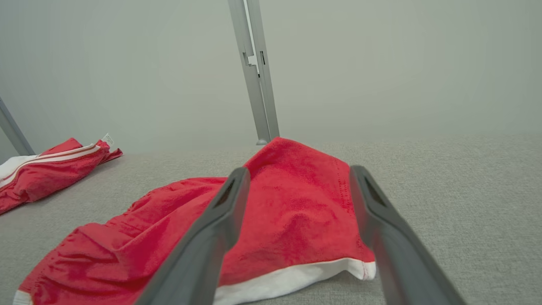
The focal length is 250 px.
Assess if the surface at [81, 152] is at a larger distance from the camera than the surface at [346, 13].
no
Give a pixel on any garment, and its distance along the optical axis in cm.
[131, 246], 21.6 cm
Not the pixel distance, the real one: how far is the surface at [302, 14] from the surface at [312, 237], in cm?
59.3
